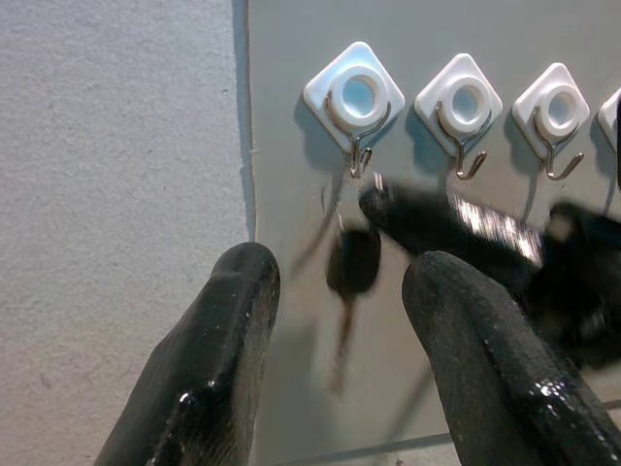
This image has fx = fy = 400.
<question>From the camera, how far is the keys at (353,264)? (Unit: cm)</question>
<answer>21.0 cm.</answer>
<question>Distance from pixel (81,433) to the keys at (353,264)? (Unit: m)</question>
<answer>I get 0.160 m.</answer>
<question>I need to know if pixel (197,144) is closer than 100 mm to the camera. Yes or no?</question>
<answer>No</answer>
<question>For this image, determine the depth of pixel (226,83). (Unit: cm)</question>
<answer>18.3 cm or so.</answer>
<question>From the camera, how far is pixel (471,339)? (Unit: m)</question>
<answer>About 0.068 m.</answer>
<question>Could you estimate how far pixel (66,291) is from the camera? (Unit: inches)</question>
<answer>I'd estimate 7.1 in.</answer>
